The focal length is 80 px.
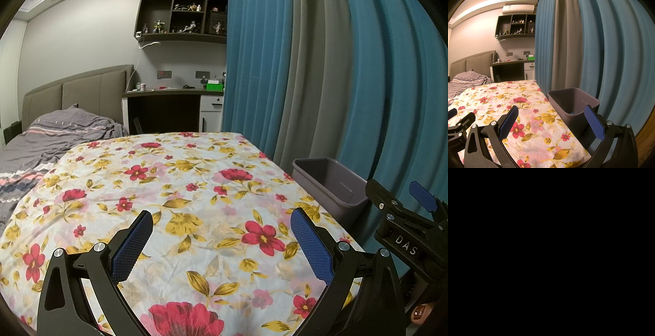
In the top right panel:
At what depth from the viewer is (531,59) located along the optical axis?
1772 mm

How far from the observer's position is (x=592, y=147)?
0.328m

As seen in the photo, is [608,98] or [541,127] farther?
[608,98]

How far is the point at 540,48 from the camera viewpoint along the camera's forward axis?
1.063m

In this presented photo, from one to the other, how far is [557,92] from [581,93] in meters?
0.159

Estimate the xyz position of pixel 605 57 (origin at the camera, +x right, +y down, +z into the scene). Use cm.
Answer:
(25.0, -12.6, 29.3)

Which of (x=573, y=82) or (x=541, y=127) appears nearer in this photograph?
(x=541, y=127)

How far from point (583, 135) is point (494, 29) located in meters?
2.544

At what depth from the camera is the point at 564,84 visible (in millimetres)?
634

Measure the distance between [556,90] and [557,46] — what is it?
0.332m

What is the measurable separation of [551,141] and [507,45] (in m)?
2.120

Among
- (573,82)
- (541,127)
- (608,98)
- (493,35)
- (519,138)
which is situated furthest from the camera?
(493,35)

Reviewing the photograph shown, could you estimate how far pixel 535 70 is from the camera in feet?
4.690

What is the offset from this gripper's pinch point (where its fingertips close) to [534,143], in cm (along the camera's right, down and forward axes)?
(-5.3, 14.1, 6.1)

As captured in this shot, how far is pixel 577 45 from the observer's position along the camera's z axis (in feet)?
1.507

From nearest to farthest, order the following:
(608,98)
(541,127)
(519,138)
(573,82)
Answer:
(519,138) → (541,127) → (608,98) → (573,82)

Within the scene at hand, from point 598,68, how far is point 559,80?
0.335 m

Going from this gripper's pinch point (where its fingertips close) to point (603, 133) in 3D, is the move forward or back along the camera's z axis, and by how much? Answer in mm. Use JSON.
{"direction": "back", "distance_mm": 77}

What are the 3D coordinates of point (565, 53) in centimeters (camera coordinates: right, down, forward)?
(10.9, -23.5, 55.8)

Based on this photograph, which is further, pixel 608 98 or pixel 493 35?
pixel 493 35

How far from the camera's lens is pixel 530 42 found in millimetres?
1811

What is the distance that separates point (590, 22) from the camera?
0.306 metres

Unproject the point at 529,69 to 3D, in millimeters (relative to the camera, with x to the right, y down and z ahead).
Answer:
(-432, -300, 1492)

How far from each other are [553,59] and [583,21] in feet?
1.343

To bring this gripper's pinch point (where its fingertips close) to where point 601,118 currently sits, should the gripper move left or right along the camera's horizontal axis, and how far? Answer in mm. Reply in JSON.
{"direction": "right", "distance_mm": 54}

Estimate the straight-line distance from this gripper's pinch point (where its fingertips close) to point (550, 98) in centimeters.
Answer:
27.3

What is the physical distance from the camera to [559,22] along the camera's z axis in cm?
48.2
